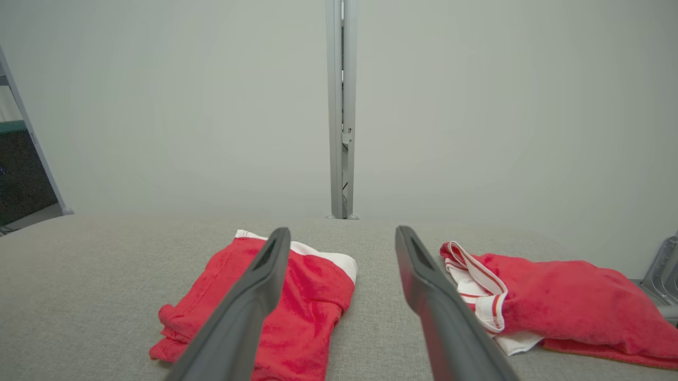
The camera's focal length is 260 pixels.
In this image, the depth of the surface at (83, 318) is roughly 10.5 inches.
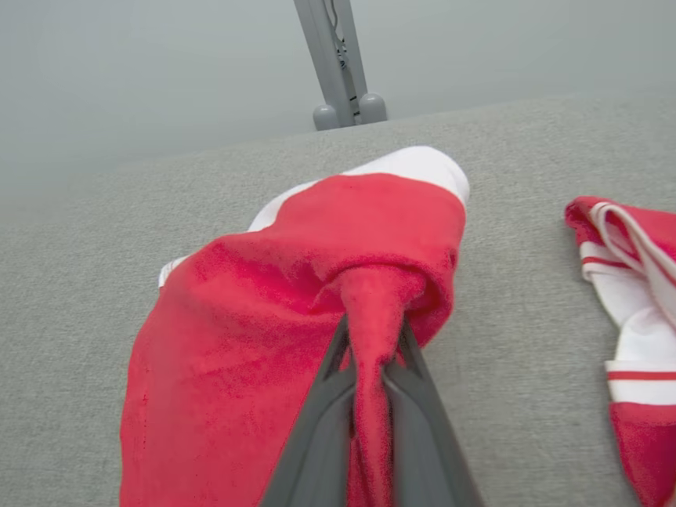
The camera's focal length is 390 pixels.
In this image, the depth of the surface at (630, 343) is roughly 5.7 inches.
